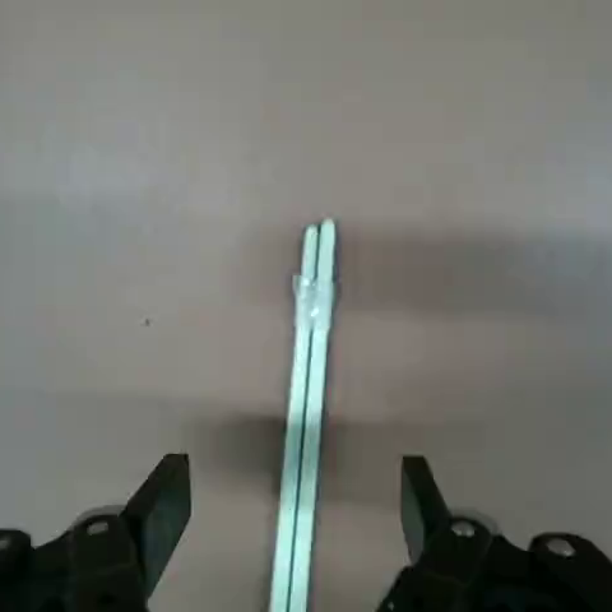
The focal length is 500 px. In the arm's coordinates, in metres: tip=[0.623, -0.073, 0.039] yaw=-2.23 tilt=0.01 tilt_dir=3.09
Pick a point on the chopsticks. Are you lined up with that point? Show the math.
Chopsticks: pixel (310, 397)
Spot straight below the gripper: (303, 428)
Gap right in the picture ≈ 0.003 m
Gap up in the picture ≈ 0.012 m
Picture right, in the arm's axes = (cos(yaw), sin(yaw)) = (cos(-2.23), sin(-2.23)) = (-0.612, -0.790)
Picture up, in the arm's axes = (-sin(yaw), cos(yaw)) = (0.790, -0.612)
Move = gap right · picture right + gap up · picture up = 0.003 · (-0.612, -0.790) + 0.012 · (0.790, -0.612) = (0.008, -0.010) m
New position = tip + move = (0.623, -0.073) + (0.008, -0.010) = (0.631, -0.083) m
Distance to move = √(0.008² + (-0.010)²) = 0.013 m
Lined up (within 0.02 m)? 0.013 < 0.02, so yes
